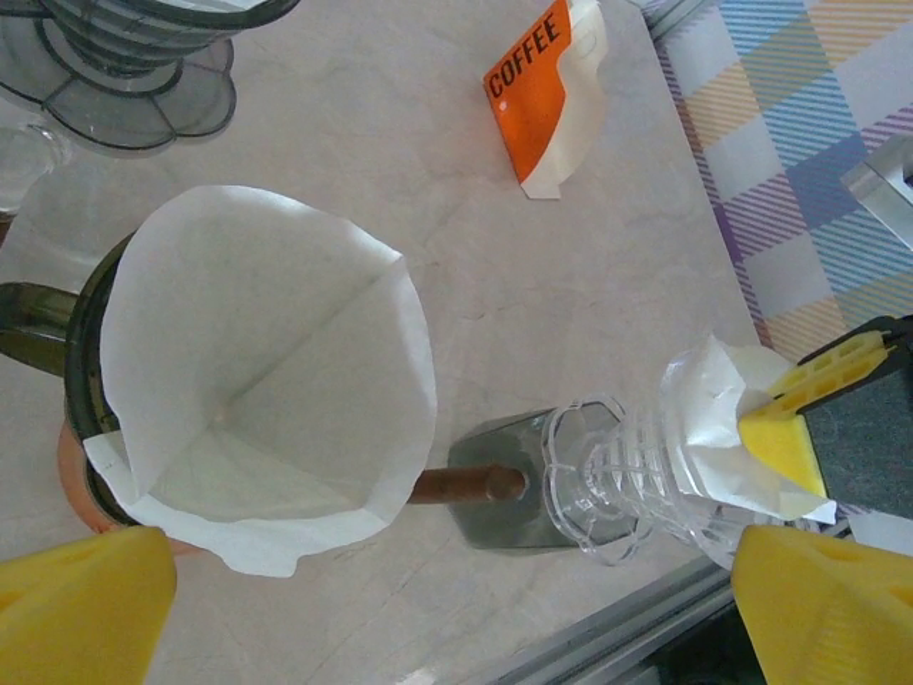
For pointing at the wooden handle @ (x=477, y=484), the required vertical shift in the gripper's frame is down.
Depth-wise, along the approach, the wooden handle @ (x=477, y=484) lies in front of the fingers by 157 mm.
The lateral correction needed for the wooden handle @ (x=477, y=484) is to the right.
